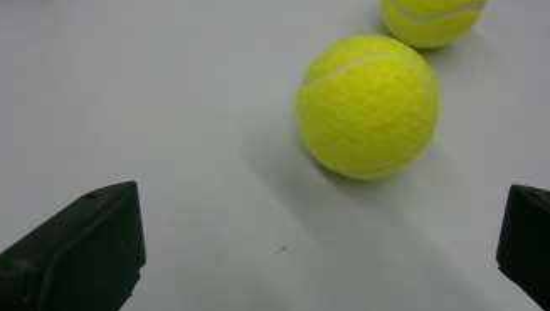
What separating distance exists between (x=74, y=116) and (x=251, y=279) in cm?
12.8

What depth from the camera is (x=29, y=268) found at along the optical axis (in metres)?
0.055

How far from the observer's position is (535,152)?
213 mm

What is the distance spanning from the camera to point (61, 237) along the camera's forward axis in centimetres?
6.3

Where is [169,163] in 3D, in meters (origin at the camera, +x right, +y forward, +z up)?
(-0.053, 0.186, -0.004)

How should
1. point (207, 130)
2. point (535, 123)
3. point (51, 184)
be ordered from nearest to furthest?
1. point (51, 184)
2. point (207, 130)
3. point (535, 123)

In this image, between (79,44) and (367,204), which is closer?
(367,204)

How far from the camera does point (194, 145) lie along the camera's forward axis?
0.194 metres

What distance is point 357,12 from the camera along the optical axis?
276 mm

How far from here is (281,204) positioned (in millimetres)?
178

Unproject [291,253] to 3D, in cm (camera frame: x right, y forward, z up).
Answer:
(0.8, 16.5, -4.5)

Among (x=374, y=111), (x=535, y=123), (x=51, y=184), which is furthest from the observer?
(x=535, y=123)

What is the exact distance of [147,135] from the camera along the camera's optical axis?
0.641 ft

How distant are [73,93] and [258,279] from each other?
146mm

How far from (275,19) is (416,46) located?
0.325ft

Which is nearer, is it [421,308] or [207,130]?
[421,308]

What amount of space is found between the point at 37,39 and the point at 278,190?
0.579 ft

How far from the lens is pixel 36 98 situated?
203 mm

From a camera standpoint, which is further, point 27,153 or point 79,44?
point 79,44

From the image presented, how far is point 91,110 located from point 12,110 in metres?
0.039

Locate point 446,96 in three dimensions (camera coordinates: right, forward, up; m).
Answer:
(0.111, 0.233, 0.038)

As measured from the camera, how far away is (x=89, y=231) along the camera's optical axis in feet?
0.220

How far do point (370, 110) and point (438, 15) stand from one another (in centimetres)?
11.6
